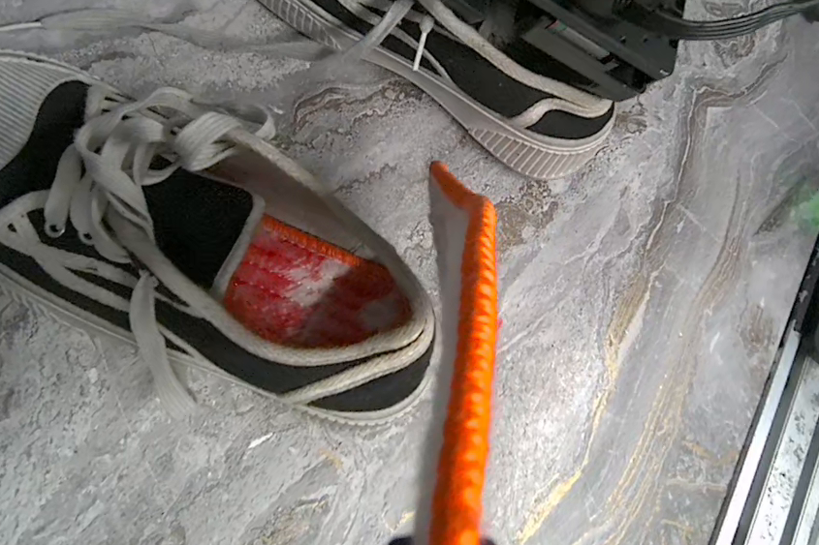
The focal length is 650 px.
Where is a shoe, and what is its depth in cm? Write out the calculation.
Position in the image: (138, 215)
Opposite edges: (140, 349), (210, 105)
Span in the image = √((210 - 140)² + (349 - 105)²) = 254 px
True span ≈ 8.8 cm
Distance = focal length × true span / span in the image = 650 × 8.8 / 254 = 22.5 cm
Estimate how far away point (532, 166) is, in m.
0.383
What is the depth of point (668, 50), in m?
0.298
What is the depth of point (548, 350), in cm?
36.4
